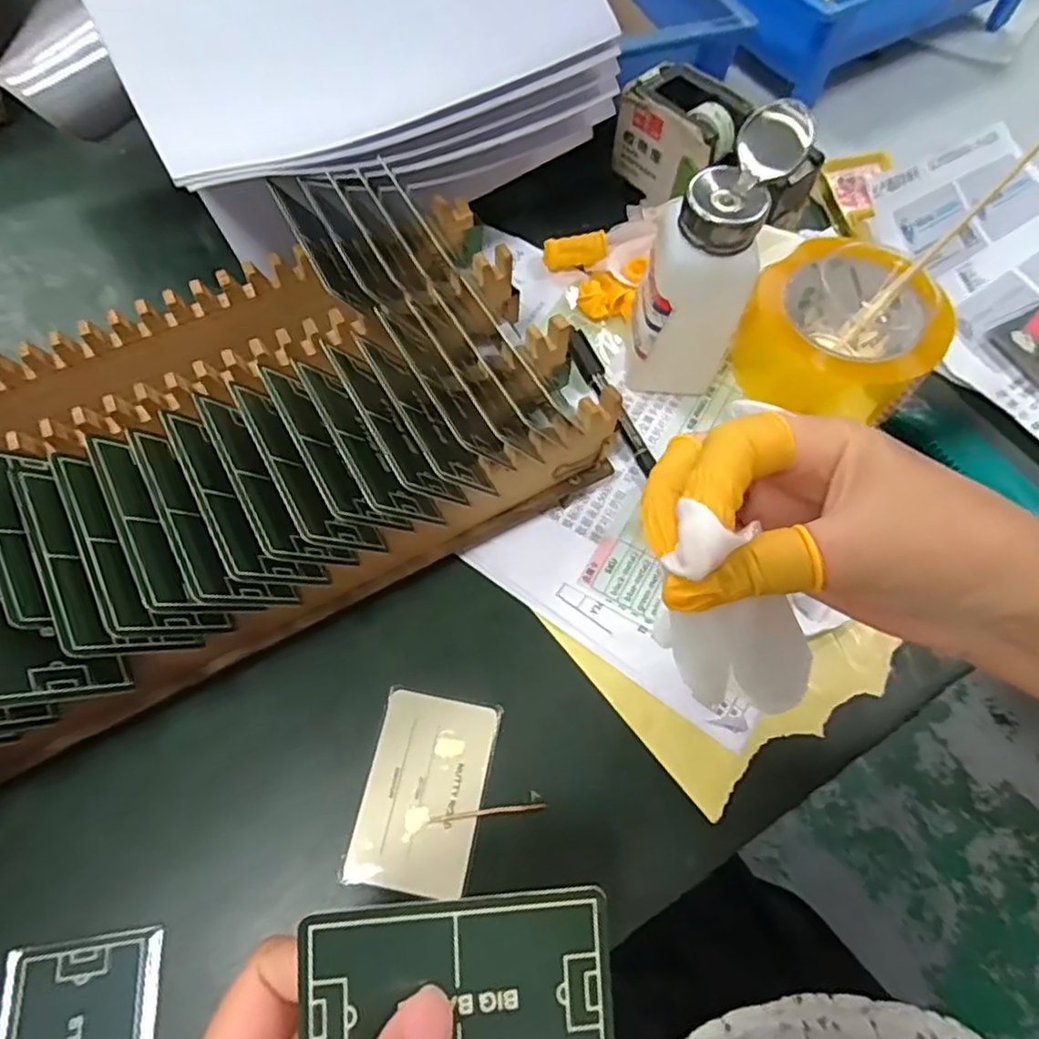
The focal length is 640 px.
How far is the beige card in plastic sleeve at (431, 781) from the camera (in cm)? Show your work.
Edge pixels: (442, 698), (400, 894)
Actual size ≈ 9.5 cm
Size in pixels = √((442 − 400)² + (894 − 698)²) = 200 px
Depth = focal length × actual size ÷ size in pixels = 640 × 9.5 ÷ 200 = 30.4 cm
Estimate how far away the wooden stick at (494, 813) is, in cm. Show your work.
Edge pixels: (428, 821), (546, 806)
Actual size ≈ 5.6 cm
Size in pixels = √((546 − 428)² + (821 − 806)²) = 119 px
Depth = focal length × actual size ÷ size in pixels = 640 × 5.6 ÷ 119 = 30.1 cm
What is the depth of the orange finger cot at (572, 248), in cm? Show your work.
Edge pixels: (542, 258), (608, 247)
Actual size ≈ 4.6 cm
Size in pixels = √((608 − 542)² + (258 − 247)²) = 67 px
Depth = focal length × actual size ÷ size in pixels = 640 × 4.6 ÷ 67 = 43.9 cm
